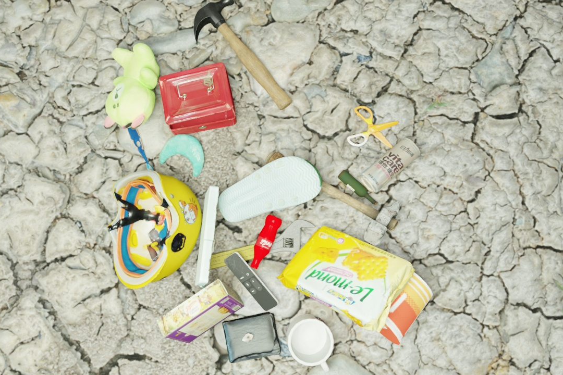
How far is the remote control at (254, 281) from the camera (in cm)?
103.2
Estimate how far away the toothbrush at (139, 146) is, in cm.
109.7
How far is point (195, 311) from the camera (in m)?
0.958
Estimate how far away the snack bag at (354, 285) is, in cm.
96.4
